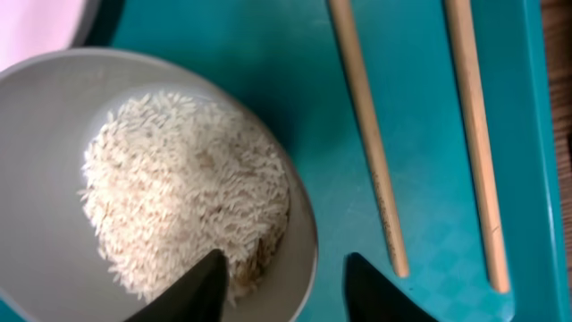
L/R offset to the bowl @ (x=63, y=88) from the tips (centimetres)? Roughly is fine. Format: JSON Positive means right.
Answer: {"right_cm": -7}
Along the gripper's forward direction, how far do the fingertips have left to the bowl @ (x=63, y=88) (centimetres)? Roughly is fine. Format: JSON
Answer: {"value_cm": 2}
